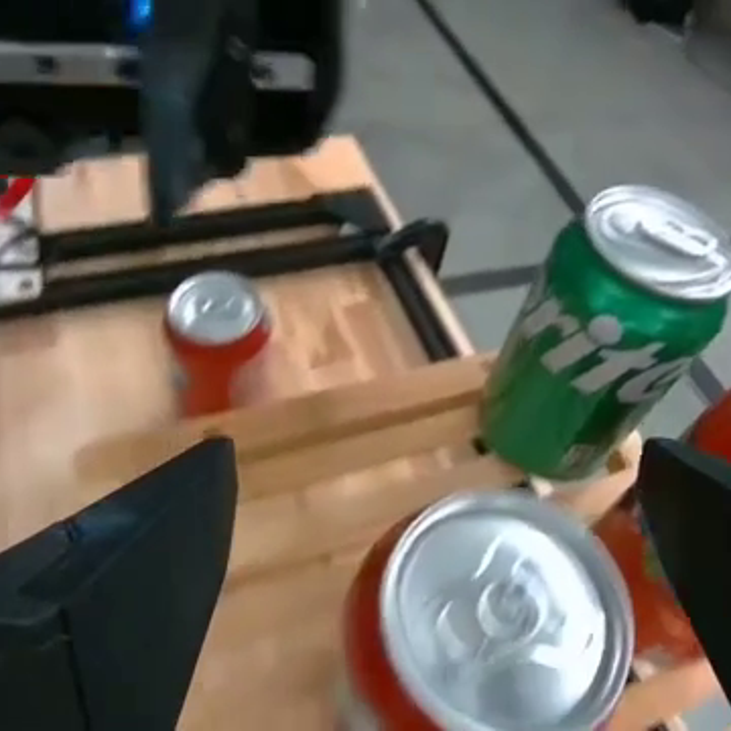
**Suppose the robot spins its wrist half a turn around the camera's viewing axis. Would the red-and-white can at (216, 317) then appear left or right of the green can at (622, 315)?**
Right.

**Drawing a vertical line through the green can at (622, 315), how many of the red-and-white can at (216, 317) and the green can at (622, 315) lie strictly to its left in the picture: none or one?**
One.

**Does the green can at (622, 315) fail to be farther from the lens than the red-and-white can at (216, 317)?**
Yes.

